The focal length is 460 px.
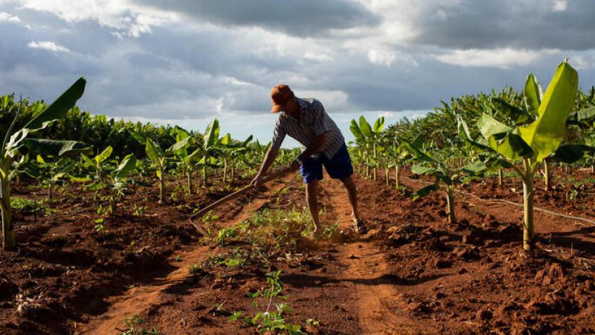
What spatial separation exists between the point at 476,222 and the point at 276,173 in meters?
2.59

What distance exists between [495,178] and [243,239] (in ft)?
21.7

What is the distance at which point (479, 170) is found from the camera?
4.35m

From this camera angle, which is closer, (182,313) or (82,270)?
(182,313)

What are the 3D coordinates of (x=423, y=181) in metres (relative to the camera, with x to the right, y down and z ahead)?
(3.22, 0.36, 11.81)

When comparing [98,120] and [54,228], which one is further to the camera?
[98,120]

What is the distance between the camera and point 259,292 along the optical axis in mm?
3492

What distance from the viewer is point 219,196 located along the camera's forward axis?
974 centimetres

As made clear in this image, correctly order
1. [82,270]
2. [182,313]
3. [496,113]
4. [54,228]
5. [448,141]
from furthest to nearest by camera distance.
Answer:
1. [448,141]
2. [496,113]
3. [54,228]
4. [82,270]
5. [182,313]

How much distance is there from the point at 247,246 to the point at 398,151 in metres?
5.21

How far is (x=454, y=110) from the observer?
17662 mm

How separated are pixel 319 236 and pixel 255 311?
2.53m

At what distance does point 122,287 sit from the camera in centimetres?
436

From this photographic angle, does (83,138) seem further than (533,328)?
Yes

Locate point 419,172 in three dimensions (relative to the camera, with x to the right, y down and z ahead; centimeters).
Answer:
(138, 5, 520)

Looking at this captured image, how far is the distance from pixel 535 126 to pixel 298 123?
283 centimetres

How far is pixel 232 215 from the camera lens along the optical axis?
8.14 metres

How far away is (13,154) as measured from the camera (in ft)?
14.8

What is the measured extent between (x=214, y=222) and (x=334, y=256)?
297 cm

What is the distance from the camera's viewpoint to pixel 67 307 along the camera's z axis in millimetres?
3675

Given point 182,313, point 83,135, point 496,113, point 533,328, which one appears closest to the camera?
point 533,328

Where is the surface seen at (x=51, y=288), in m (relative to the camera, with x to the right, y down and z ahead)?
(-2.06, 1.01, 3.94)

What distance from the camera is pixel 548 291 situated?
336 cm
